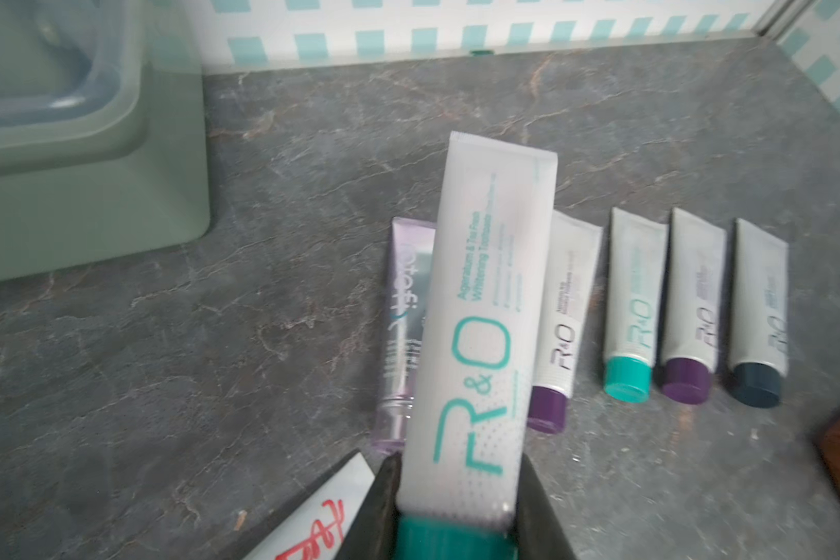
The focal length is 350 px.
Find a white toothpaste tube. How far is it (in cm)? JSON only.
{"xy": [640, 236], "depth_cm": 29.1}
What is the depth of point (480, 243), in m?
0.092
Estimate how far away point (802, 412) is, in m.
0.260
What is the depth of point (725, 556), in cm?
21.4
